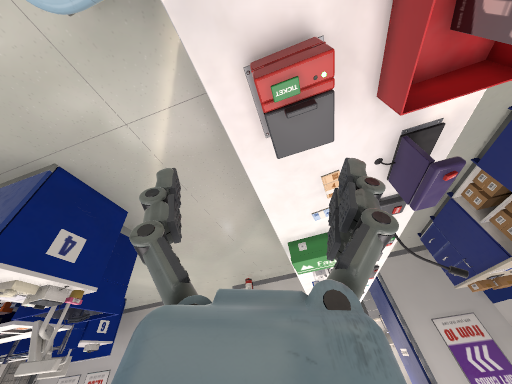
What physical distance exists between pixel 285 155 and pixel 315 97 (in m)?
0.14

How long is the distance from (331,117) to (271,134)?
0.13 meters

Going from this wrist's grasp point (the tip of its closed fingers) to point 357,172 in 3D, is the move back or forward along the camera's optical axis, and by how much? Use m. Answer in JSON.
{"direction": "back", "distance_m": 0.030}

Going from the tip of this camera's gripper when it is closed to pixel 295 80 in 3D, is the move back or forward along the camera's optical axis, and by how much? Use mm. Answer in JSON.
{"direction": "forward", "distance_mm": 187}

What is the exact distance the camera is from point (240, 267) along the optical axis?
3.67m

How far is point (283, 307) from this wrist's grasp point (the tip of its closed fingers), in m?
0.10

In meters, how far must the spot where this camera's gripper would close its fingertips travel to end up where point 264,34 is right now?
0.36

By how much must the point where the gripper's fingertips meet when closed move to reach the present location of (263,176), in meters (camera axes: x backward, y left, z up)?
(-0.503, -0.024, 0.044)

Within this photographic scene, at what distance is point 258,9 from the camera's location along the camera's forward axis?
33.8 cm

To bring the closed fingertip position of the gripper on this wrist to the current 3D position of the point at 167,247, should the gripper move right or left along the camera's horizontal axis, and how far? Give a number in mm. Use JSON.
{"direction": "left", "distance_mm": 41}

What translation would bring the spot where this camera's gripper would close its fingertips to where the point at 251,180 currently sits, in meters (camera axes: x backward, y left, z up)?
(-0.511, 0.017, 0.031)

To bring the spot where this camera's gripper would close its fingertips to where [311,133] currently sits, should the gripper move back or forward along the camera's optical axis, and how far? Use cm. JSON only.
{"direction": "forward", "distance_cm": 27.9}

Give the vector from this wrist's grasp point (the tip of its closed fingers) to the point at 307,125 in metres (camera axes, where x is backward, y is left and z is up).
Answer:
(-0.263, -0.108, 0.133)

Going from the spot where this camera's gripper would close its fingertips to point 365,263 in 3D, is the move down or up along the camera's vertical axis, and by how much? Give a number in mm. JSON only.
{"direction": "down", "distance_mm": 35}

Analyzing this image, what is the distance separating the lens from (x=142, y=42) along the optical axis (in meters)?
1.04

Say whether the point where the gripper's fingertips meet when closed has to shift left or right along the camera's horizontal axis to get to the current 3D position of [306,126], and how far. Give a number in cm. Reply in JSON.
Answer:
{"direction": "right", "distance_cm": 10.7}

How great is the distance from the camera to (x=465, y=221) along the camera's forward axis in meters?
2.33

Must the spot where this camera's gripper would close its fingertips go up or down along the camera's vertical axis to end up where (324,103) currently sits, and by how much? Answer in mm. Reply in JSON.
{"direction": "up", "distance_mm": 165}

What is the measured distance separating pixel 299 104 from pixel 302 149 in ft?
0.37

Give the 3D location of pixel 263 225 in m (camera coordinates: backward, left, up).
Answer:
(-2.611, -0.102, -0.457)
